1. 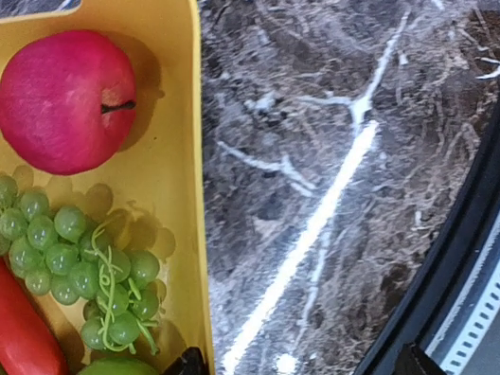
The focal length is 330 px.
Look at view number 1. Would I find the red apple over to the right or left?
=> Left
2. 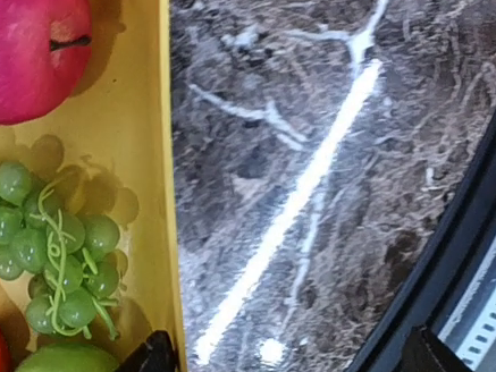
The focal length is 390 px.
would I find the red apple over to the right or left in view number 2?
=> Left
